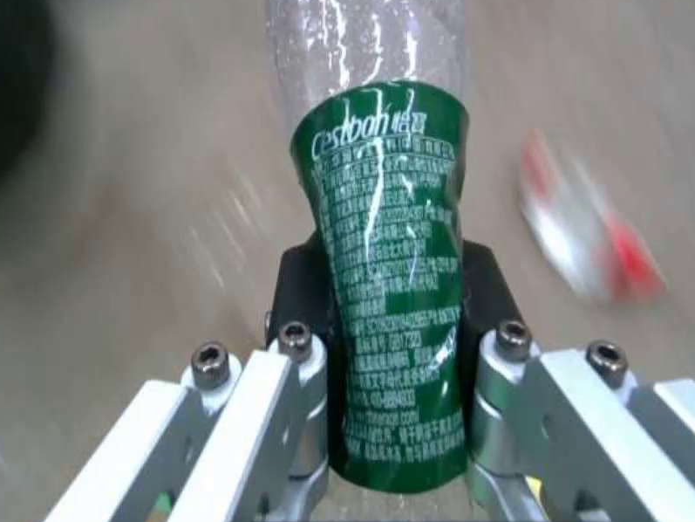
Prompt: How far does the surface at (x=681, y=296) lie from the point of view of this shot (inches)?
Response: 17.4 inches

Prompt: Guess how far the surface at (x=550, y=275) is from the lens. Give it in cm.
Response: 44.8 centimetres

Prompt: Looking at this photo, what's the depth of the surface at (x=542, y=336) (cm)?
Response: 42.1 centimetres

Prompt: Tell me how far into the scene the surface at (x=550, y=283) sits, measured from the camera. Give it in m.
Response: 0.444 metres

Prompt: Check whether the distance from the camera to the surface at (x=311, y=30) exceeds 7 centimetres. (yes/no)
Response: yes

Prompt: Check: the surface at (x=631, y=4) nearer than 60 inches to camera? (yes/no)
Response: yes

